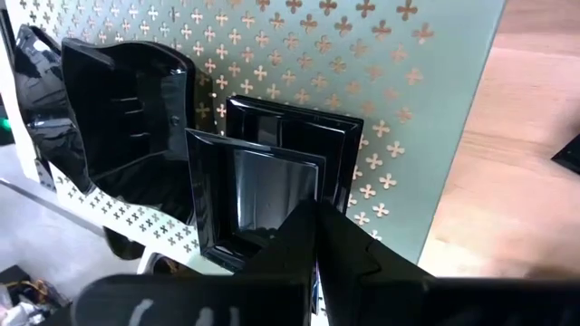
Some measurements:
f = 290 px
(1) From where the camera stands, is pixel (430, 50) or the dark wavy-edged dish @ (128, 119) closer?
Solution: pixel (430, 50)
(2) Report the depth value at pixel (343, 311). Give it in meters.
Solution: 0.072
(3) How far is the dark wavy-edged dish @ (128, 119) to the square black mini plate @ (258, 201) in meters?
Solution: 0.103
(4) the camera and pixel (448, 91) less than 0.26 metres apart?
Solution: Yes
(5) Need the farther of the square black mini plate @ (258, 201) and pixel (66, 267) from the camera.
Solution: pixel (66, 267)
